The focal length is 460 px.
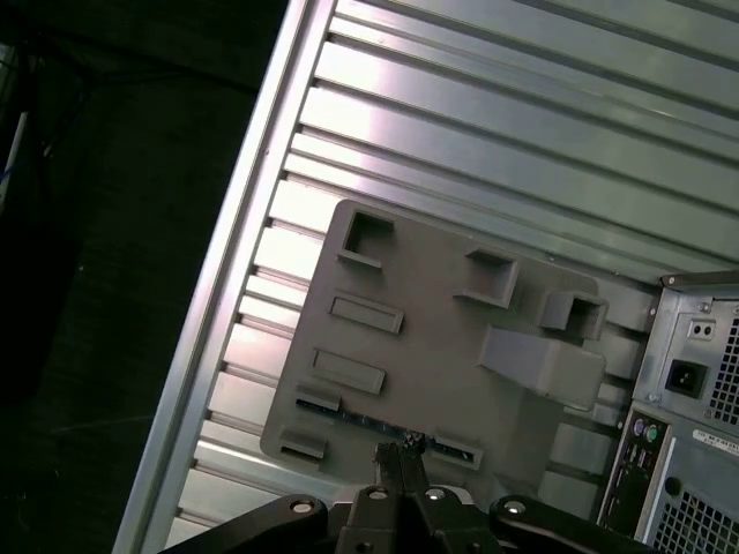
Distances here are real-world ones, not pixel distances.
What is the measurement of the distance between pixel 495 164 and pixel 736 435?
24.1 centimetres

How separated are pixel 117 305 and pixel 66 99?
0.539 metres

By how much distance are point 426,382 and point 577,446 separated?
0.133 metres

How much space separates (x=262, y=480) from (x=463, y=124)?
325mm

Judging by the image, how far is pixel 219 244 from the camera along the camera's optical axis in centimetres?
36.2

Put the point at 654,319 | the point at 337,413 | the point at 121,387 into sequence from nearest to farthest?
1. the point at 337,413
2. the point at 654,319
3. the point at 121,387

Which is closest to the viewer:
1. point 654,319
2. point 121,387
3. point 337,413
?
point 337,413

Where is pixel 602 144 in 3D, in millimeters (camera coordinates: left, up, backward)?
(-190, 112, -369)

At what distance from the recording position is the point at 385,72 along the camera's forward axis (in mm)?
369

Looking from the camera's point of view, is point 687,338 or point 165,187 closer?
point 687,338

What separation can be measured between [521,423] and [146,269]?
1067mm

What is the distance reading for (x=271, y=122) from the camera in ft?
1.208

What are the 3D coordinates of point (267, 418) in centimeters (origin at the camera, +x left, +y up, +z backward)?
(7.8, -10.5, -35.3)

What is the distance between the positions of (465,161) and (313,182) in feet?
0.406

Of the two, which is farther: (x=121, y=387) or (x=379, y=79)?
(x=121, y=387)

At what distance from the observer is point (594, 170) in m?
0.368

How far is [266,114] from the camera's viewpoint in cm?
36.7

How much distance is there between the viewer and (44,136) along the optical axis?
3.705ft

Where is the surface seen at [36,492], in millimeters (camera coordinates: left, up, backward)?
(828, -523, -1130)

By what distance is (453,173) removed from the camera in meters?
0.367

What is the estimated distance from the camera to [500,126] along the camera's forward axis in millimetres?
368

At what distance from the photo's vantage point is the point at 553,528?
0.104 m
